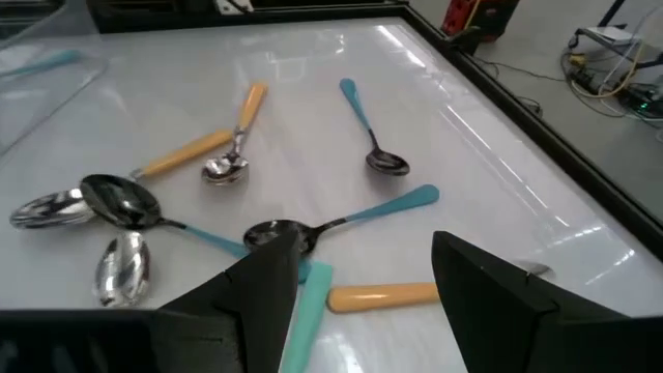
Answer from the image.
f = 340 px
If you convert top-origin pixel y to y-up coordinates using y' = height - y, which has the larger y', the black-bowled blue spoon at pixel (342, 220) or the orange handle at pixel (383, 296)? the black-bowled blue spoon
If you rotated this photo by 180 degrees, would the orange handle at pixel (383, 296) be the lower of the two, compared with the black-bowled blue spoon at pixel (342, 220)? no
